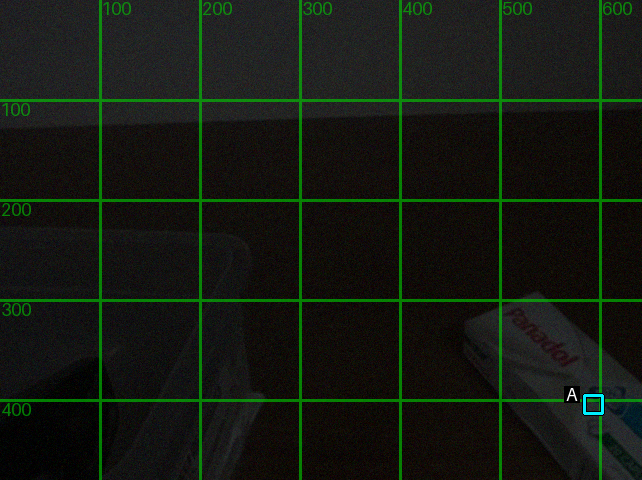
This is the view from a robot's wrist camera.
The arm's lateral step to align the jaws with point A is 0.089 meters right.
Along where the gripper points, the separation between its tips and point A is 0.120 meters.
